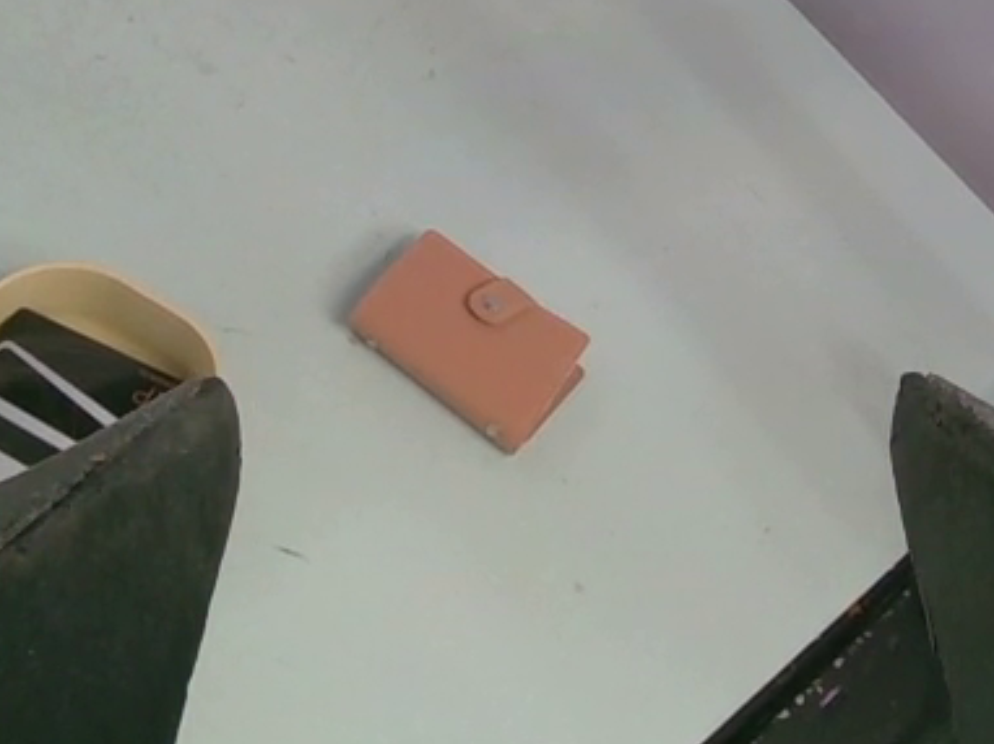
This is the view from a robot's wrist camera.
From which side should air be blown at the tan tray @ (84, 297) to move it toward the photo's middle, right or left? left
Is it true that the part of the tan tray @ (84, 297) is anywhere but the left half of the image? no
